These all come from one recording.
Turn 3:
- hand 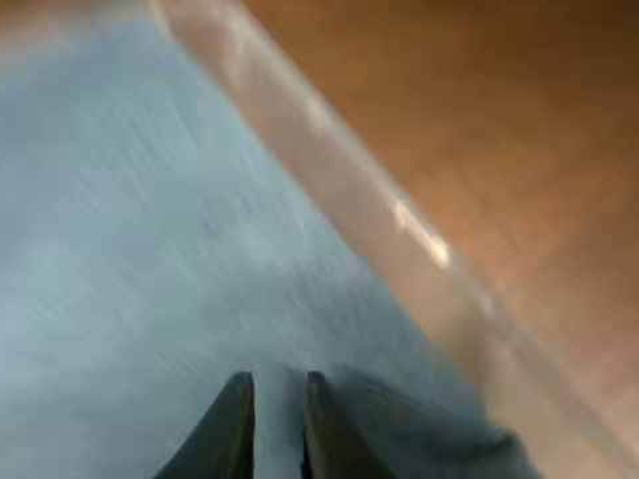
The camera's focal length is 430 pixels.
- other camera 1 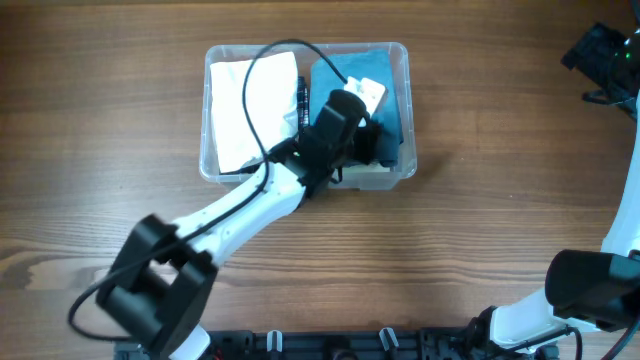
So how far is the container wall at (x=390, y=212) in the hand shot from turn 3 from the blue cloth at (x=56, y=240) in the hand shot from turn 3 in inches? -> It comes to 8.6in.
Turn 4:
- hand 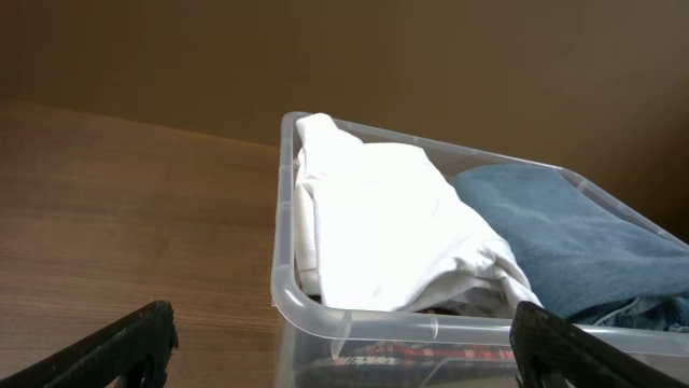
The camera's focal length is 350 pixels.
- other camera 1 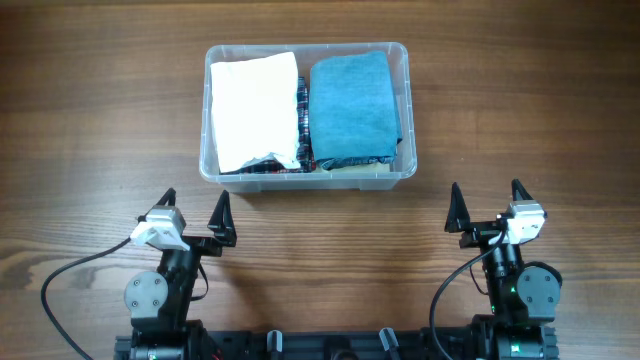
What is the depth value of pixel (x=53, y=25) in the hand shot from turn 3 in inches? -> 12.7in.
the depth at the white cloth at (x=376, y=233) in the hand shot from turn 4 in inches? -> The white cloth at (x=376, y=233) in the hand shot from turn 4 sits about 9.2in away.
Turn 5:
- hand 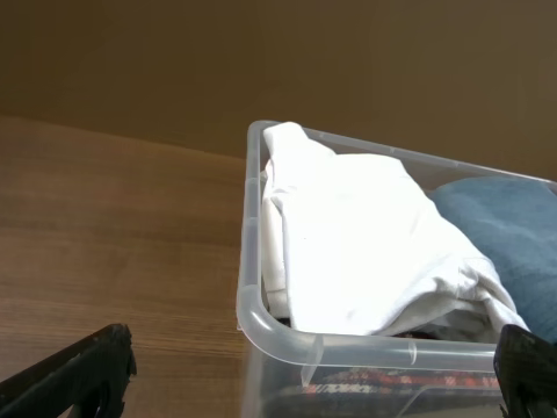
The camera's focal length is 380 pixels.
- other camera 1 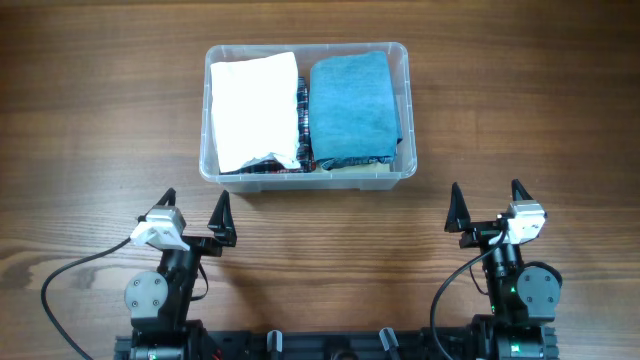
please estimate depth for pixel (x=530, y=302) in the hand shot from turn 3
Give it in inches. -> Roughly 11.8in.
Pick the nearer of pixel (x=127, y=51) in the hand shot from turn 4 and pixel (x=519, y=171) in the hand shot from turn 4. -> I'd say pixel (x=519, y=171) in the hand shot from turn 4.
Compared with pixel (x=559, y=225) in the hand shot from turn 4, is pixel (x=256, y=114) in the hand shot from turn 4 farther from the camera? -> Yep
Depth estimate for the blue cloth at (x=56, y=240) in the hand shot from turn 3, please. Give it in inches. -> Depth: 9.7in.
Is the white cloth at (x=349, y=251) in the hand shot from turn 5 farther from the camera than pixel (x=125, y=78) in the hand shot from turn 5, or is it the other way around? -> Pixel (x=125, y=78) in the hand shot from turn 5 is farther.
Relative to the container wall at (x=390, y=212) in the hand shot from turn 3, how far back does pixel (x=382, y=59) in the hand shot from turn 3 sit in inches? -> Pixel (x=382, y=59) in the hand shot from turn 3 is farther by 3.1in.
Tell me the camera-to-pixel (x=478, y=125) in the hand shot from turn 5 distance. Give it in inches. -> I'd say 23.6in.
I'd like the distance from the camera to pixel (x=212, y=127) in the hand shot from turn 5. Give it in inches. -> Roughly 23.3in.
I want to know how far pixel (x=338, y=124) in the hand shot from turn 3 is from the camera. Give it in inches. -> About 13.4in from the camera.
